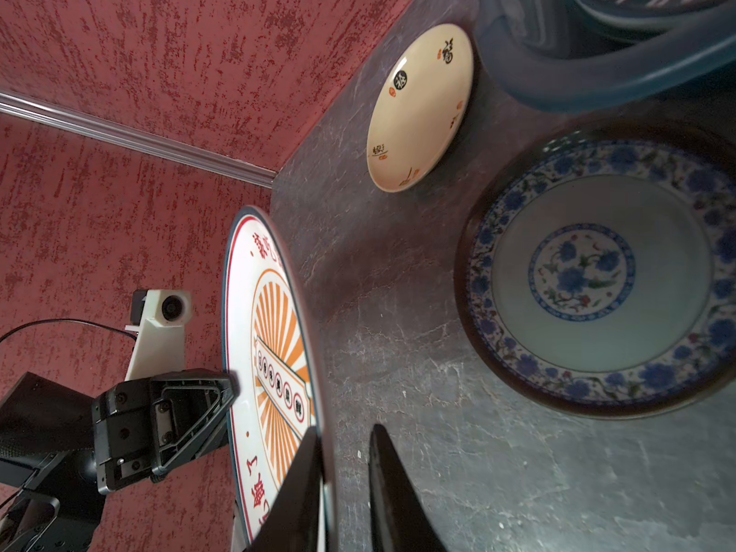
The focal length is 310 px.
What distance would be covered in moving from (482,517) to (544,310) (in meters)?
0.143

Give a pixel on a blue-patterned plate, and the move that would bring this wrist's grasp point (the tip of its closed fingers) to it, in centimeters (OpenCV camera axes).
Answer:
(611, 278), offset (14.1, -4.7, 8.7)

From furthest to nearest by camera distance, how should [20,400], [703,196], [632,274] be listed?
[20,400], [632,274], [703,196]

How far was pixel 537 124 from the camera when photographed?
0.229 m

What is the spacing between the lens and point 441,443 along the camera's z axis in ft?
0.860

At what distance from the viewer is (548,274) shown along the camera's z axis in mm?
210

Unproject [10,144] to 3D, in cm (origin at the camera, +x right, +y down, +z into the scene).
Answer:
(-73.1, -25.1, 55.6)

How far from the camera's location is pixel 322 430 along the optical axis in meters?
0.086

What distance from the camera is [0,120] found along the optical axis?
55.1 centimetres

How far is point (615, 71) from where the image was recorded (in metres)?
0.116

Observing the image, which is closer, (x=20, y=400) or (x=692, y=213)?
(x=692, y=213)

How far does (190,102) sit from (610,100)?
0.693m

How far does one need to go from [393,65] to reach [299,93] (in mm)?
246

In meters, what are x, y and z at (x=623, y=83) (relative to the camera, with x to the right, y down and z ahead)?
(0.088, -0.063, 0.114)

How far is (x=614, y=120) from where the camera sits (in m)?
0.181

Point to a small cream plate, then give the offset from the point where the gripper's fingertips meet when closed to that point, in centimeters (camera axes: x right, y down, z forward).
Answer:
(422,104), offset (6.6, -21.8, 23.4)

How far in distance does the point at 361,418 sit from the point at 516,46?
33.4cm

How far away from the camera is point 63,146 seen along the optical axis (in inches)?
23.86

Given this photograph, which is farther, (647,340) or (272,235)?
(647,340)
